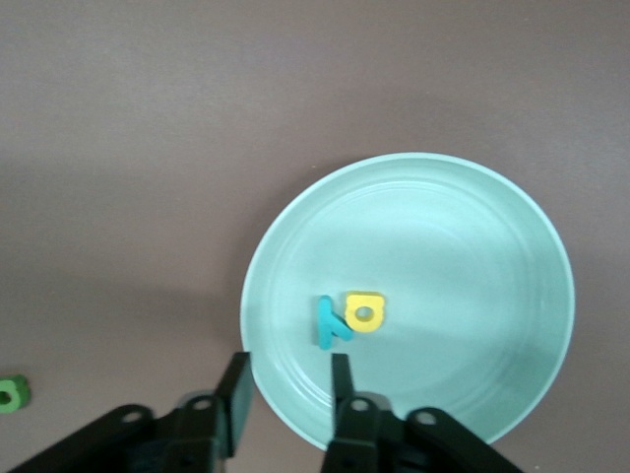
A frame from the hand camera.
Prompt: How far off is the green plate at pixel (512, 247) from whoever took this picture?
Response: 23.2 centimetres, roughly.

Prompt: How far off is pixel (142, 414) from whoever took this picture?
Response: 11.2 centimetres, roughly.

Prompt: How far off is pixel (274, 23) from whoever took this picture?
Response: 22.2 centimetres, roughly.

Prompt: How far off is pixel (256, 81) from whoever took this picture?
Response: 22.8 centimetres, roughly.

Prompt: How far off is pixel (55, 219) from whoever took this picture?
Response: 24.3 centimetres, roughly.

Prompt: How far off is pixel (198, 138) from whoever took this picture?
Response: 23.4 centimetres, roughly.

